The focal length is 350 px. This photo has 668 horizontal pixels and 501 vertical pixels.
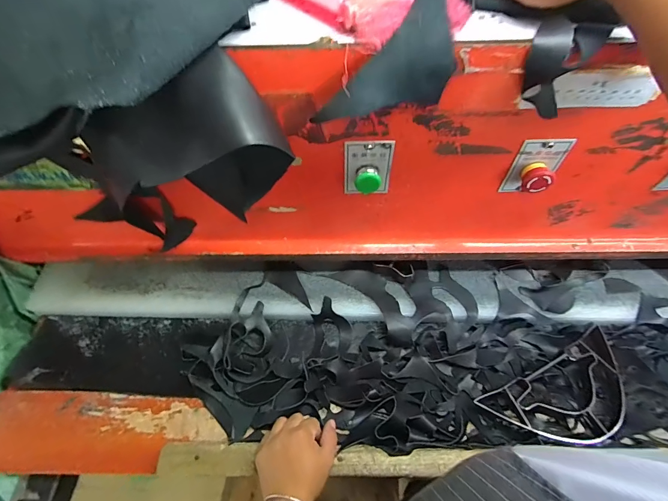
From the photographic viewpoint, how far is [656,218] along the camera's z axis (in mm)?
546

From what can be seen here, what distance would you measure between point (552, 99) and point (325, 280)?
16.46 inches

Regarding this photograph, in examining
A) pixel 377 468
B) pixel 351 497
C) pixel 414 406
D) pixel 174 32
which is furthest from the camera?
pixel 351 497

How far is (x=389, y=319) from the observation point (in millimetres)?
591

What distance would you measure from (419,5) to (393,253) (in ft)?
1.19

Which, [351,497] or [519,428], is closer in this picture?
[519,428]

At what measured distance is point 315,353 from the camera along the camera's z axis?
602 millimetres

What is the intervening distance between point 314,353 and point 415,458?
220 mm

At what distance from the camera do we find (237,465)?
0.47m

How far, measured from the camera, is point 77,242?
58.8 cm

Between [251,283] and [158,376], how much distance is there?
21.1 cm

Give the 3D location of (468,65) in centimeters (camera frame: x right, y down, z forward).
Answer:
(12.9, -17.7, 33.3)

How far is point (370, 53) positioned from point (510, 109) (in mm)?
168

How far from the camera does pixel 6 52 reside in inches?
12.35

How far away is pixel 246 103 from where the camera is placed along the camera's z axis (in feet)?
1.06

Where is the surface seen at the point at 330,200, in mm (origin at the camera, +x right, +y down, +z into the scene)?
(-5, -77, 534)

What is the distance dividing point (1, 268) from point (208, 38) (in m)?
0.57

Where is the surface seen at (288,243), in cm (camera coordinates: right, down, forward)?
(-7.8, -1.2, 59.0)

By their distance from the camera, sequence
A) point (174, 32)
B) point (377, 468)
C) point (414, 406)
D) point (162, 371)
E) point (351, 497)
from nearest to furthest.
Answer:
point (174, 32), point (377, 468), point (414, 406), point (162, 371), point (351, 497)

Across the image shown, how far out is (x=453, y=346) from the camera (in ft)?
1.89

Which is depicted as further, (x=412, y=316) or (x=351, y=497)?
(x=351, y=497)

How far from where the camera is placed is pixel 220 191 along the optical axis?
403 mm
